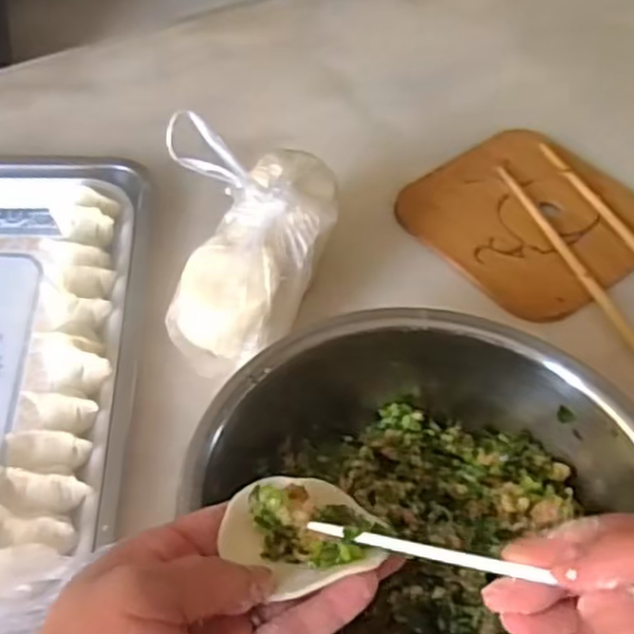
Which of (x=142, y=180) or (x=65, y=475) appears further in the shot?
(x=142, y=180)

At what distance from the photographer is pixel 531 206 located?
0.60m

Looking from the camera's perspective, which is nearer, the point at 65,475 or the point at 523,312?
the point at 65,475

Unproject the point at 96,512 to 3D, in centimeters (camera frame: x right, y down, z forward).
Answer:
(-13.0, 11.6, 39.8)

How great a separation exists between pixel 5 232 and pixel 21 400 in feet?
0.52

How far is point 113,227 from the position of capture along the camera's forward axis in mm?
533

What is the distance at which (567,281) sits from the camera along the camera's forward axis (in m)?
0.56

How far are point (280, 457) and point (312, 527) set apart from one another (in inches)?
5.89

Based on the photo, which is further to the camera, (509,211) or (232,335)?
(509,211)

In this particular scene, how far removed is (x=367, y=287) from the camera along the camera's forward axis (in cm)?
54.9

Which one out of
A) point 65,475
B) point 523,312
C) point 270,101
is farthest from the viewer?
point 270,101

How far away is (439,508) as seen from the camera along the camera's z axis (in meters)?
0.39

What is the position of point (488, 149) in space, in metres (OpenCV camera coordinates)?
(0.135, -0.135, 0.648)

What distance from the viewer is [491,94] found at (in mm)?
707

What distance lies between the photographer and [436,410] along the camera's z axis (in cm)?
44.7

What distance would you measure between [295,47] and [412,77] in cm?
11.0

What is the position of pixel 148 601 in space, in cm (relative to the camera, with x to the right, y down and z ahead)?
(-5.0, 8.5, 20.1)

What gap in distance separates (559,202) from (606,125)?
0.13m

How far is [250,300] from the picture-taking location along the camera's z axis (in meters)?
0.43

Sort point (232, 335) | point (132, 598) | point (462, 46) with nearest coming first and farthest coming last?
point (132, 598)
point (232, 335)
point (462, 46)

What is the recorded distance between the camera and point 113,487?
1.347ft

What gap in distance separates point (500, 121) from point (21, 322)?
44.8 cm

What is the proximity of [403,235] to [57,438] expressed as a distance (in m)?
0.31
